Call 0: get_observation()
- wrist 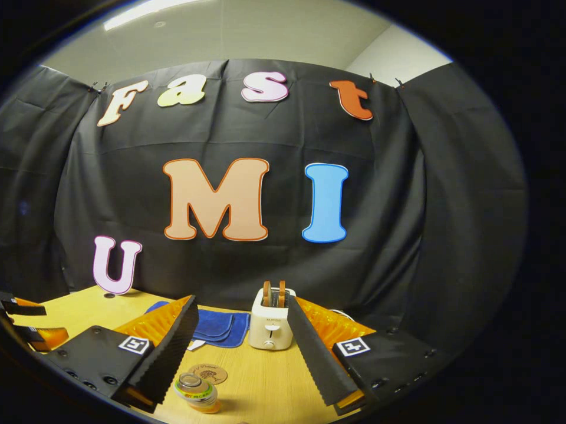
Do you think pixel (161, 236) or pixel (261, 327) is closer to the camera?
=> pixel (261, 327)
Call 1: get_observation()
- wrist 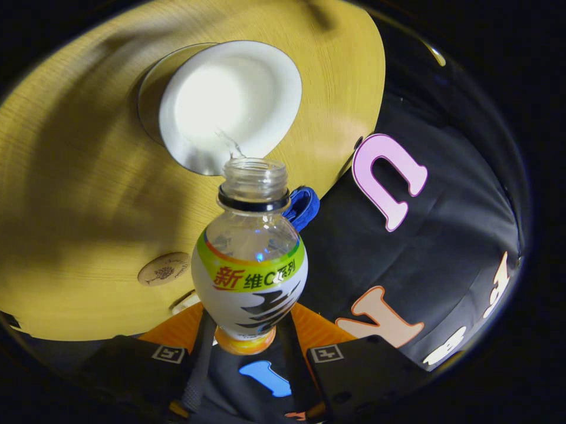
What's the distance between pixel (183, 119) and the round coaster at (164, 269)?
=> around 24.8 cm
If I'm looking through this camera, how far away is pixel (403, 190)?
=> around 59.6 cm
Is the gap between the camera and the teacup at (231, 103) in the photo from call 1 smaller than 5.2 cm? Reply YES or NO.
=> NO
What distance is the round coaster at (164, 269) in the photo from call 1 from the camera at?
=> around 23.2 cm
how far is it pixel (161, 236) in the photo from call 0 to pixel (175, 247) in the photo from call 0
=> around 7.5 cm
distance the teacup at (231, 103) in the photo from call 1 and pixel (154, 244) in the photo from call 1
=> around 20.2 cm
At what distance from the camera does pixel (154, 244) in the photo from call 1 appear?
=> around 19.4 cm
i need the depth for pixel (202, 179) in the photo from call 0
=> around 61.4 cm
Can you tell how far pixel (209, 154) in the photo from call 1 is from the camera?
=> around 11.1 cm
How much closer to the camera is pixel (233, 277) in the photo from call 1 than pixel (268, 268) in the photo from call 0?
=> 57.3 cm
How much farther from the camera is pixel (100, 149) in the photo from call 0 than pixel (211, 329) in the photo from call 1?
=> 47.9 cm
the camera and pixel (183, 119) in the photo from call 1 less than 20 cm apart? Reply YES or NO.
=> YES
